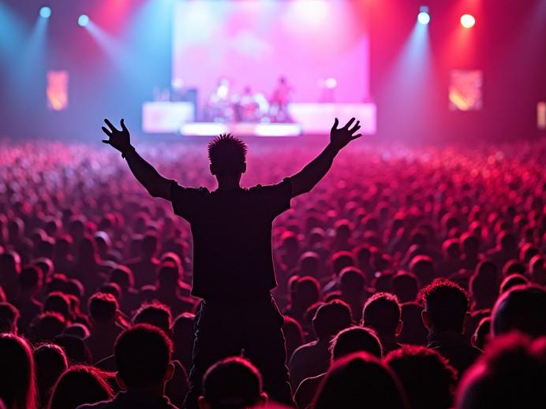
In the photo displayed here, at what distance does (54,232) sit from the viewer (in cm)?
1190

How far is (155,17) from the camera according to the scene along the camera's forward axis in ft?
118

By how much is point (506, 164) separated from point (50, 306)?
16408mm

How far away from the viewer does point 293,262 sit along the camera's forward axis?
34.8 ft

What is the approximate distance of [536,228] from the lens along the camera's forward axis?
444 inches

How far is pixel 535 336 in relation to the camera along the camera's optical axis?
3.61 meters

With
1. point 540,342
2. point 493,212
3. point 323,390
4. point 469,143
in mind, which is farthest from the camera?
point 469,143

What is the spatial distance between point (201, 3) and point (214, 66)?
2.36 meters

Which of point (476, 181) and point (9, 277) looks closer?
point (9, 277)

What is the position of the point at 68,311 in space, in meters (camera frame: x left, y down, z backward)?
(1.52, 0.80, -7.04)

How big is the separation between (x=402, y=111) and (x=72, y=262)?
1083 inches

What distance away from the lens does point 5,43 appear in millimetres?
36785

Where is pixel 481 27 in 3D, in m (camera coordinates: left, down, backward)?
(-7.79, -6.61, -35.75)

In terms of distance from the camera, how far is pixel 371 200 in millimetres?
14495

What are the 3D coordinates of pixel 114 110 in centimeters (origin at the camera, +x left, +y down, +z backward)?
(618, -365, -3669)

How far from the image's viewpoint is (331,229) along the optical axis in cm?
1326

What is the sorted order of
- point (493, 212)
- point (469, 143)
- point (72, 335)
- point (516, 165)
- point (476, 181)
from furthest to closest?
point (469, 143)
point (516, 165)
point (476, 181)
point (493, 212)
point (72, 335)

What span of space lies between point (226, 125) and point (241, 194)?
92.0ft

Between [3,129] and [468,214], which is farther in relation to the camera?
[3,129]

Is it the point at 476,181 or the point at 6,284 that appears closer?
the point at 6,284

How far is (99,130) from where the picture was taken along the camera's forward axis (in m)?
36.0

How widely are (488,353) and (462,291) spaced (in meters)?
2.67

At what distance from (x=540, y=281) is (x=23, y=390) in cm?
549
